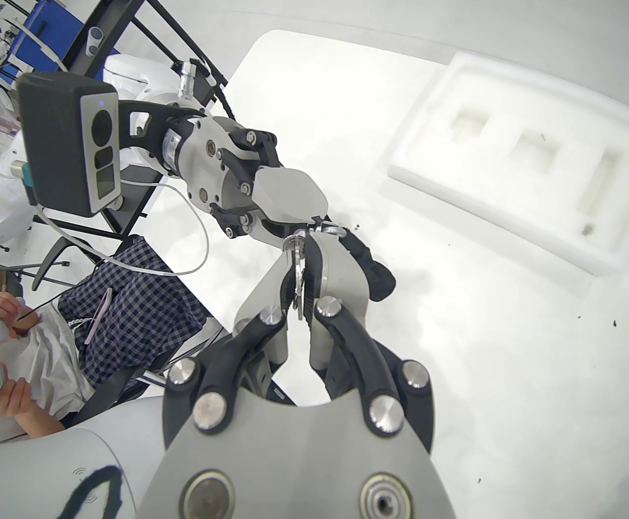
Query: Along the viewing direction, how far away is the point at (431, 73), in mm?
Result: 378 mm
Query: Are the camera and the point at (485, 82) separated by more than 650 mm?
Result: no
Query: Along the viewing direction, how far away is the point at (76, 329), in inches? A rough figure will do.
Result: 25 in
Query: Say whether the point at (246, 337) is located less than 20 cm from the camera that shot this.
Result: yes
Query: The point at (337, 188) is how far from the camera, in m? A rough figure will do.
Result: 0.41 m
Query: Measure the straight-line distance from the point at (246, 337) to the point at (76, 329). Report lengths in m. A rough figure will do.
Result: 0.86 m
